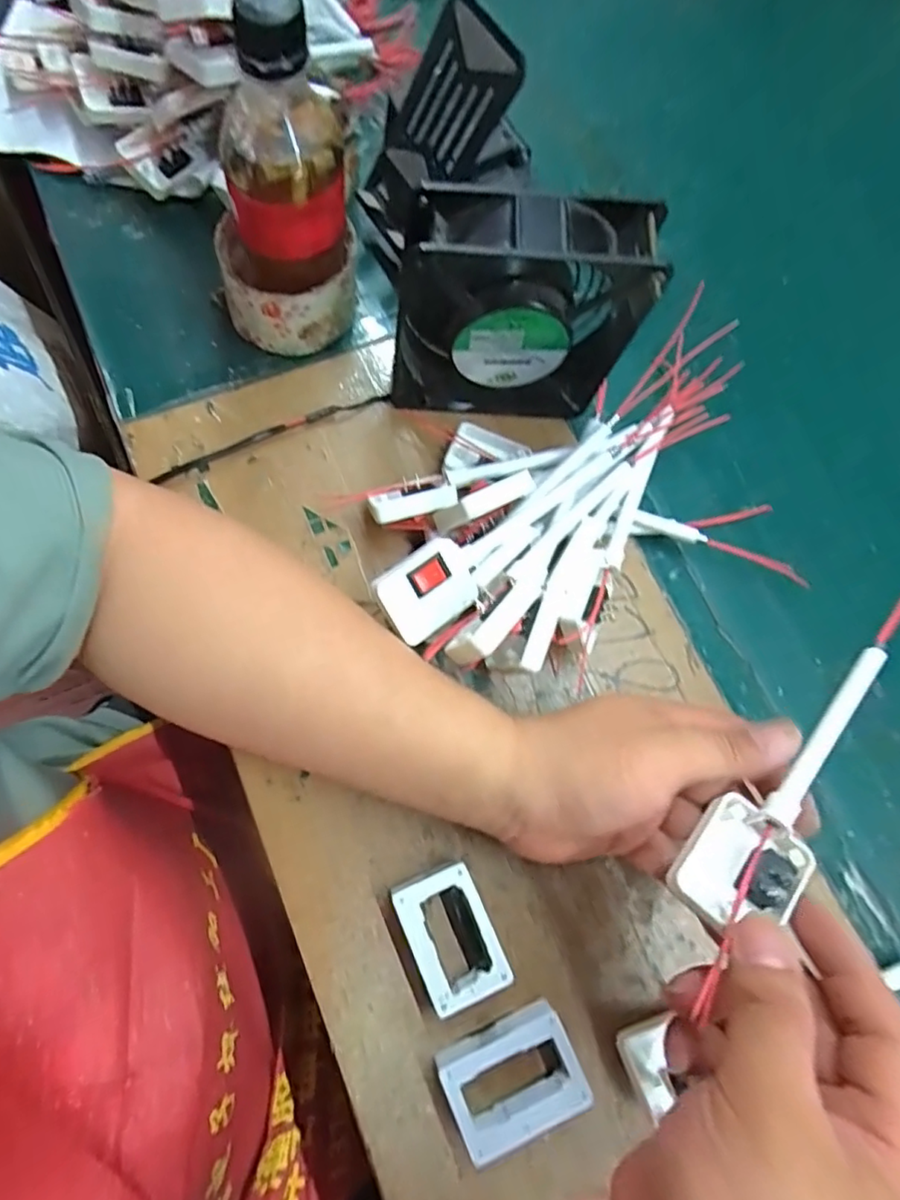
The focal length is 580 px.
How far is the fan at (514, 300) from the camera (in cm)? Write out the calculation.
Endpoints: (398, 272), (672, 272)
Real span ~ 14.8 cm
Apparent span = 672 - 398 = 274 px
Depth = focal length * real span / apparent span = 580 * 14.8 / 274 = 31.3 cm
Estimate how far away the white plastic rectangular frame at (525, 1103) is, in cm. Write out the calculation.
Endpoints: (451, 1114), (574, 1051)
Real span ~ 6.3 cm
Apparent span = sqrt((574 - 451)**2 + (1114 - 1051)**2) = 138 px
Depth = focal length * real span / apparent span = 580 * 6.3 / 138 = 26.5 cm
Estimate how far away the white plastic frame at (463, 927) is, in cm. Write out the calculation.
Endpoints: (422, 876), (476, 1004)
Real span ~ 6.8 cm
Apparent span = sqrt((476 - 422)**2 + (1004 - 876)**2) = 139 px
Depth = focal length * real span / apparent span = 580 * 6.8 / 139 = 28.4 cm
